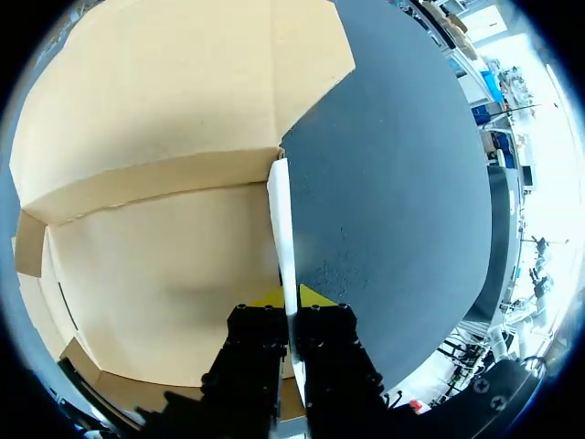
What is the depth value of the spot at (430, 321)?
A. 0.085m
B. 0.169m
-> B.
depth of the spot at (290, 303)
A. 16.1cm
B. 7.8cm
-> B.
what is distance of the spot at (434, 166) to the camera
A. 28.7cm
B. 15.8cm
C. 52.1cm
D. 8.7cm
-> B.
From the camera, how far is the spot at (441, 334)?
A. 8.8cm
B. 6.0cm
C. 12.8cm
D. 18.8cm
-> D.
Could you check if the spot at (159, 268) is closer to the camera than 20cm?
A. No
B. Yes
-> B.
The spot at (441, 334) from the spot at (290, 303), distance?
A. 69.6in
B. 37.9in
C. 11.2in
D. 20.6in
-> C.
